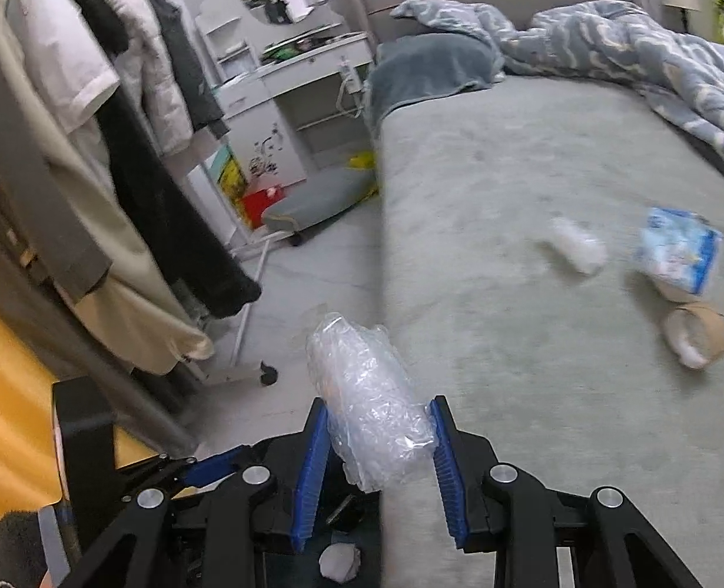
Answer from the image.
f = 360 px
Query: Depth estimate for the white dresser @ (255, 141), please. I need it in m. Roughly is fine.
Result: approximately 1.55 m
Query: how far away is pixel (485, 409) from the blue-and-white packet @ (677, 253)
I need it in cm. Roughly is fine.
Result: approximately 19 cm
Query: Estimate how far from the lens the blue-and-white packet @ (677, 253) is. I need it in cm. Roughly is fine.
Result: approximately 19 cm
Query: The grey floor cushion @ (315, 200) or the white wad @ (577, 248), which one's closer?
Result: the white wad
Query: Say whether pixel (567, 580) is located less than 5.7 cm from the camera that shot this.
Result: no
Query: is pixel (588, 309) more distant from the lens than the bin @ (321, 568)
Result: no
